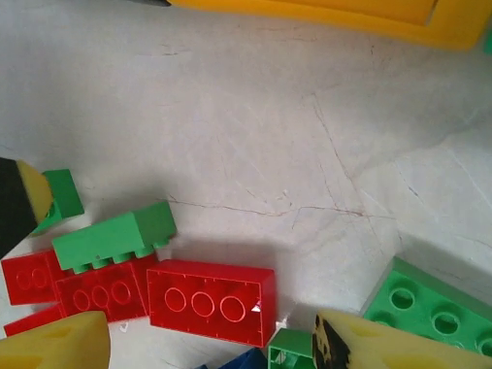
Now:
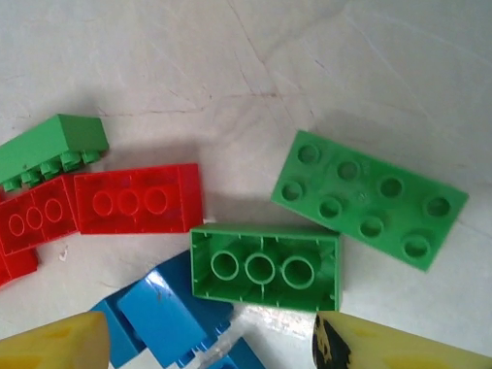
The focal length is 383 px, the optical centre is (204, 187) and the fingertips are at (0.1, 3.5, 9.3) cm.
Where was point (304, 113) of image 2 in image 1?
[392, 237]
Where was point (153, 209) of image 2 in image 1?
[229, 316]
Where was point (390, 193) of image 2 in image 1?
[491, 354]
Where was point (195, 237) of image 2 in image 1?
[273, 353]
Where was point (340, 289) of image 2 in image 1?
out of view
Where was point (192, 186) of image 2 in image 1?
[270, 297]
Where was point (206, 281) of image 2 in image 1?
out of view
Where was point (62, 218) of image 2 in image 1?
[130, 301]
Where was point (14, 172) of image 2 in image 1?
[85, 260]
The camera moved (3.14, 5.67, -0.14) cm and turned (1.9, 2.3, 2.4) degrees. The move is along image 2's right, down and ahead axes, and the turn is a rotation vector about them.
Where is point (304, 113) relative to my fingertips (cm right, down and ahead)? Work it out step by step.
Same point in image 1: (392, 237)
Lens distortion: small
Corrected for the turn = (392, 237) rotated by (-1.9, -2.3, -2.4) degrees = (376, 241)
Parallax in y = 241 - 113 = 128 px
Pixels from centre = 241 - 187 = 54 px
Depth = (focal length * move down - pixels from centre * move ahead) / parallax = (383 * 5.67 - 54 * (-0.14)) / 128 = (2171.61 - (-7.56)) / 128 = 2179.17 / 128 = 17.0 cm
Right of the camera = (x - centre x) * depth / focal length = (304 - 204) * 17.0 / 383 = 4.4 cm
Down from the camera = (y - centre y) * depth / focal length = (113 - 187) * 17.0 / 383 = -3.3 cm
From the fingertips = (right, down, depth) - fingertips = (4.4, -3.3, 17.0) - (0.1, 3.5, 9.3) = (4.3, -6.8, 7.7) cm
Would closing now pinch that exact spot? no
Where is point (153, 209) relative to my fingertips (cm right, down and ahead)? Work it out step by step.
Same point in image 1: (229, 316)
Lens distortion: small
Corrected for the turn = (229, 316) rotated by (-1.9, -2.3, -2.4) degrees = (219, 329)
Parallax in y = 329 - 209 = 120 px
Pixels from centre = 329 - 187 = 142 px
Depth = (focal length * move down - pixels from centre * move ahead) / parallax = (383 * 5.67 - 142 * (-0.14)) / 120 = (2171.61 - (-19.88)) / 120 = 2191.49 / 120 = 18.3 cm
Right of the camera = (x - centre x) * depth / focal length = (153 - 204) * 18.3 / 383 = -2.4 cm
Down from the camera = (y - centre y) * depth / focal length = (209 - 187) * 18.3 / 383 = 1.1 cm
From the fingertips = (right, down, depth) - fingertips = (-2.4, 1.1, 18.3) - (0.1, 3.5, 9.3) = (-2.5, -2.4, 9.0) cm
Would closing now pinch that exact spot? no
